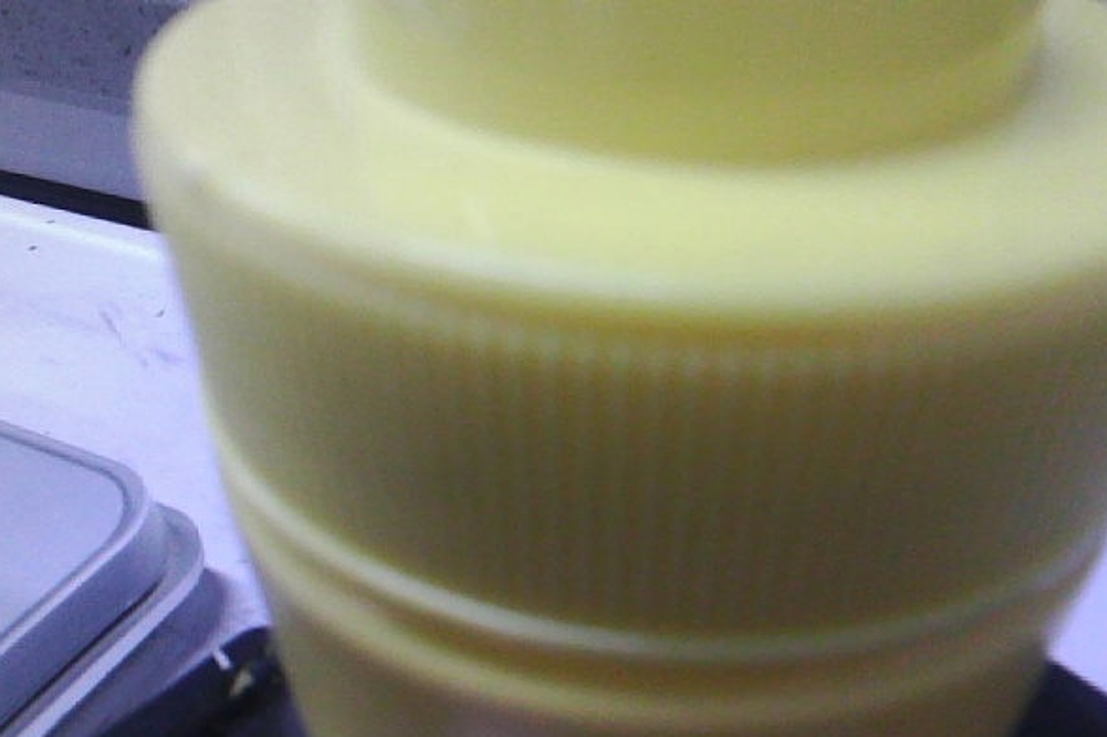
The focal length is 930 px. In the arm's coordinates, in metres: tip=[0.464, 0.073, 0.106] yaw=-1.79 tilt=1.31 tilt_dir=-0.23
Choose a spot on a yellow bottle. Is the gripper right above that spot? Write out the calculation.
Yellow bottle: pixel (684, 363)
Going straight down, the gripper lands at: (617, 686)
Error right in the picture ≈ 0.005 m
Error up in the picture ≈ -0.007 m (measured parallel to the ground, though from here the point appears above the landing spot)
Picture right, in the arm's axes = (cos(yaw), sin(yaw)) = (cos(-1.79), sin(-1.79)) = (-0.217, -0.976)
Picture up, in the arm's axes = (-sin(yaw), cos(yaw)) = (0.976, -0.217)
Move = error right × picture right + error up × picture up = 0.005 × (-0.217, -0.976) + (-0.007) × (0.976, -0.217) = (-0.008, -0.003) m
Goal = tip + move = (0.464, 0.073) + (-0.008, -0.003) = (0.456, 0.070) m
Length of the move = √((-0.008)² + (-0.003)²) = 0.009 m
Lined up (within 0.02 m)? 0.009 < 0.02, so yes
